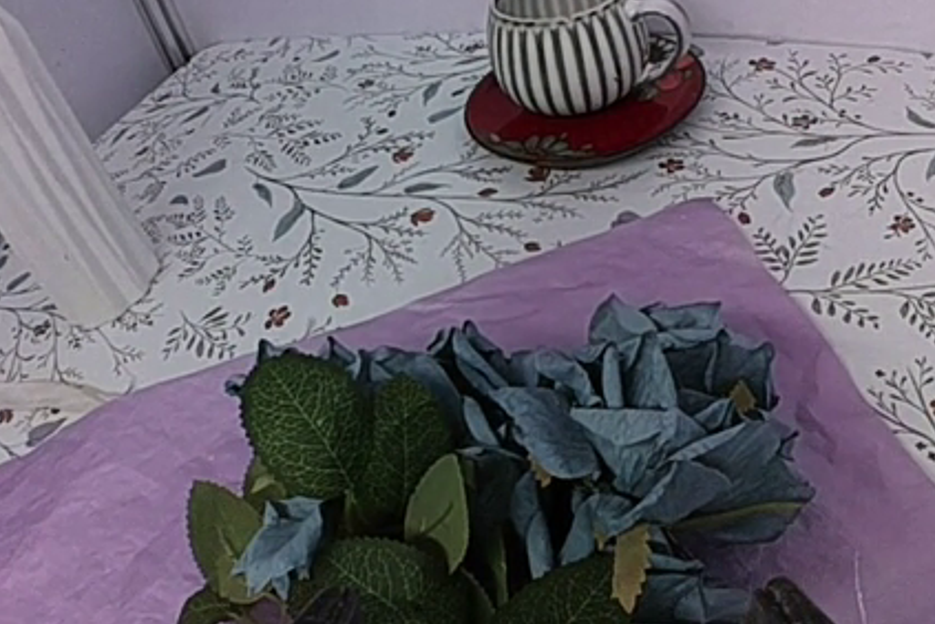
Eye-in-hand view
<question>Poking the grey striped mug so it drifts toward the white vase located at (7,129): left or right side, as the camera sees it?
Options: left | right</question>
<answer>right</answer>
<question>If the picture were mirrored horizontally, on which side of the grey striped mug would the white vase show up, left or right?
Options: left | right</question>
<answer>right</answer>
